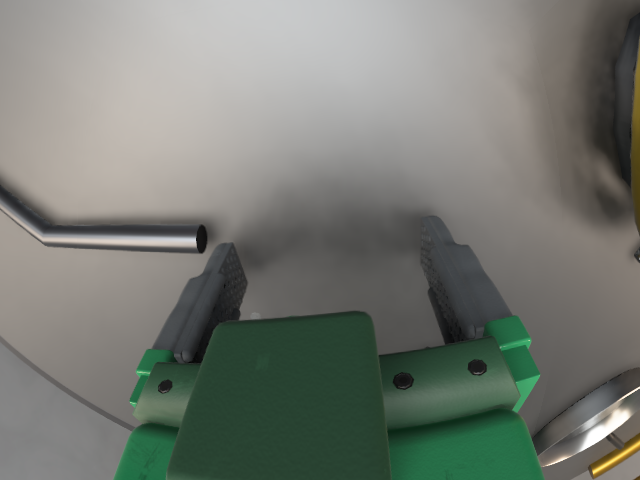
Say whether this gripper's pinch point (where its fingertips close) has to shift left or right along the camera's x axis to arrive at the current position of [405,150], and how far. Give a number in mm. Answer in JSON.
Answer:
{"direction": "right", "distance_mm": 36}

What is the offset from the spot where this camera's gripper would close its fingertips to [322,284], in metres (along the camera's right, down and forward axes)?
(-0.003, 0.020, 0.023)

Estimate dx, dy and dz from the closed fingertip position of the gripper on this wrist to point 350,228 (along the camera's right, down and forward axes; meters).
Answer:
(0.012, -0.012, 0.003)

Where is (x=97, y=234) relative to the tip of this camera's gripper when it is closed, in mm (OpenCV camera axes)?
(-138, -10, -5)

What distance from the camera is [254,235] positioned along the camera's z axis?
16.5 cm

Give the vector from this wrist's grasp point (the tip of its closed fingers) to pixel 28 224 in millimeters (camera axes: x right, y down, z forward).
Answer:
(-211, -17, -8)

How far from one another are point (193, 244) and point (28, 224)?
14.2 centimetres

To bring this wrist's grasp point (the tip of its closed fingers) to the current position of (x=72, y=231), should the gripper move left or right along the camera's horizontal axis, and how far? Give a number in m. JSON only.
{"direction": "left", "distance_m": 0.163}

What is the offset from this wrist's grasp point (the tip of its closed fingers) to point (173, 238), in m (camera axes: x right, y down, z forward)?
(-0.082, -0.007, -0.008)

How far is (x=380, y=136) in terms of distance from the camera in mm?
136

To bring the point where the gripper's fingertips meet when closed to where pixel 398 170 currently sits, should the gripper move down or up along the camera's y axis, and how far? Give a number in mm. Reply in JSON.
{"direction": "up", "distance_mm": 40}

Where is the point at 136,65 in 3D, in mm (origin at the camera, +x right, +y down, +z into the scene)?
(-91, -86, 117)

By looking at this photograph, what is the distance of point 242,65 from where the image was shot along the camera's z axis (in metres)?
0.120

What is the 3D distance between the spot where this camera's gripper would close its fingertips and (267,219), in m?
0.036

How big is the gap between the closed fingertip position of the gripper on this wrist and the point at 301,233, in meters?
0.018

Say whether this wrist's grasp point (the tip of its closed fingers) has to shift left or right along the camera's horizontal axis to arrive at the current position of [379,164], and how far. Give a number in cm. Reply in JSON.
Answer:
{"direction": "right", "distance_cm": 2.4}

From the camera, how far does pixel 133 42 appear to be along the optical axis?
111 mm

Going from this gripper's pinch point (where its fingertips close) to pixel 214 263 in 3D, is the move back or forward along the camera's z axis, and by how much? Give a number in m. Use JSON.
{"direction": "back", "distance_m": 0.019}
